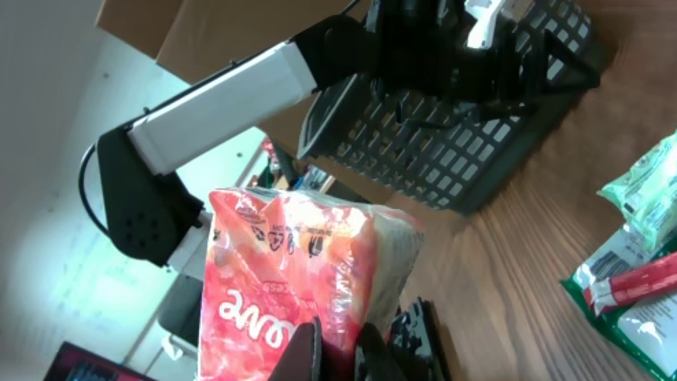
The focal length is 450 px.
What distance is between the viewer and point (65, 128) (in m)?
2.412

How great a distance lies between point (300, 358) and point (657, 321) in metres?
0.386

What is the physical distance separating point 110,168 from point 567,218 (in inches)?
19.22

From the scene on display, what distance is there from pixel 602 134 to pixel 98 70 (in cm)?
242.9

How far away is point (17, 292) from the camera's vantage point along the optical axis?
111.34 inches

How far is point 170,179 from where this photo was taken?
43.8cm

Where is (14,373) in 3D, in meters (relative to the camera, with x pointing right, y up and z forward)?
(-2.248, -1.268, 3.093)

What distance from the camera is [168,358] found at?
10.534 feet

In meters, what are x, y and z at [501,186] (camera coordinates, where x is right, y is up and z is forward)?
(0.245, 0.006, 0.667)

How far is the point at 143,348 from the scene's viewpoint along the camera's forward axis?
3.167 metres

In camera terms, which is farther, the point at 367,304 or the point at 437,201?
the point at 437,201

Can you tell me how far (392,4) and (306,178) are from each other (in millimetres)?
1730

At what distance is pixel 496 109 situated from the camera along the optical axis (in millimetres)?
503

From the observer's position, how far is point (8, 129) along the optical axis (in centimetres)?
237.5

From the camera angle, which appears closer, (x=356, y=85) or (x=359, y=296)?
(x=359, y=296)

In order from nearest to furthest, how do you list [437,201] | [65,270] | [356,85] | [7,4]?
[356,85]
[437,201]
[7,4]
[65,270]

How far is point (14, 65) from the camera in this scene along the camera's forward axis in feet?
7.338

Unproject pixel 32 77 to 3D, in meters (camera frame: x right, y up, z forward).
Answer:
(-1.582, 0.582, 2.271)

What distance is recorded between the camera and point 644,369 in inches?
14.03

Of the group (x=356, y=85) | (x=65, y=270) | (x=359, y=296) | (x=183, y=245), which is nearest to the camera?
(x=359, y=296)

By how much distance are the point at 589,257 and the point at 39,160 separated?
281.0 centimetres

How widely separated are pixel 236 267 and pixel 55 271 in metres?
3.255

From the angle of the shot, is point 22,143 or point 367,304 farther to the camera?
point 22,143
